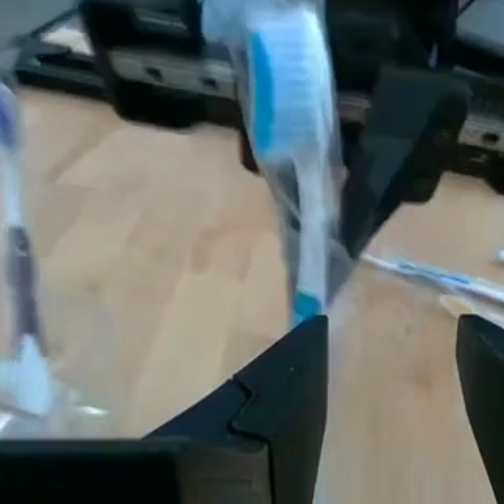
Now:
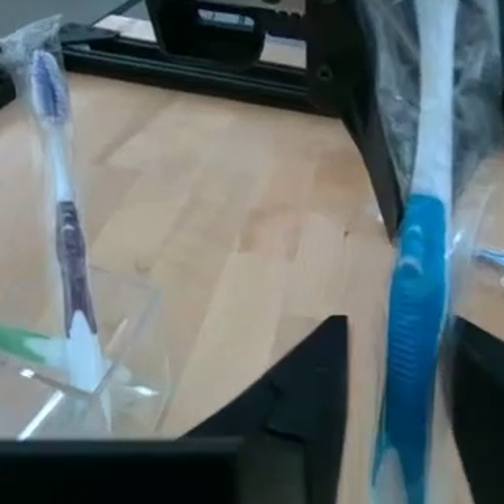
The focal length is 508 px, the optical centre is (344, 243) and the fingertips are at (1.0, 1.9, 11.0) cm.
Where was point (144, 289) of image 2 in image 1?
[94, 310]
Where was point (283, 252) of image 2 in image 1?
[234, 270]
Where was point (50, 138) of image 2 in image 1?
[3, 166]
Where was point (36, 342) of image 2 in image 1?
out of view
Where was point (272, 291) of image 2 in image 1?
[223, 309]
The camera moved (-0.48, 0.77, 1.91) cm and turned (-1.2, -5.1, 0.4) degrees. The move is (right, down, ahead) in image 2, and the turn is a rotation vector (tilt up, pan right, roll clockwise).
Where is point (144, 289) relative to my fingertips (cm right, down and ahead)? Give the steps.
Match in image 1: (94, 310)
Lens distortion: small
With the camera's turn undone = (94, 310) rotated by (1.2, 5.1, -0.4) degrees = (149, 298)
Shift in y = 298 - 289 = 9 px, too small to triangulate
Depth: about 32.4 cm
Right of the camera = (x - centre x) * depth / focal length = (144 - 344) * 32.4 / 508 = -12.8 cm
Down from the camera = (y - centre y) * depth / focal length = (289 - 243) * 32.4 / 508 = 2.9 cm
Offset = (right, down, depth) - fingertips = (-12.8, 2.9, 32.4) - (1.0, 1.9, 11.0) = (-13.8, 1.0, 21.4) cm
Between the fingers? no
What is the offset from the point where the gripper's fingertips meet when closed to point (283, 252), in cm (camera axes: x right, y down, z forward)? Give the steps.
Match in image 1: (234, 270)
Lens distortion: small
With the camera's turn undone = (234, 270) rotated by (1.2, 5.1, -0.4) degrees = (281, 260)
Shift in y = 260 - 252 = 8 px, too small to triangulate
Depth: about 37.0 cm
Right of the camera = (x - centre x) * depth / focal length = (283 - 344) * 37.0 / 508 = -4.4 cm
Down from the camera = (y - centre y) * depth / focal length = (252 - 243) * 37.0 / 508 = 0.7 cm
Offset = (right, down, depth) - fingertips = (-4.4, 0.7, 37.0) - (1.0, 1.9, 11.0) = (-5.4, -1.2, 26.0) cm
Between the fingers? no
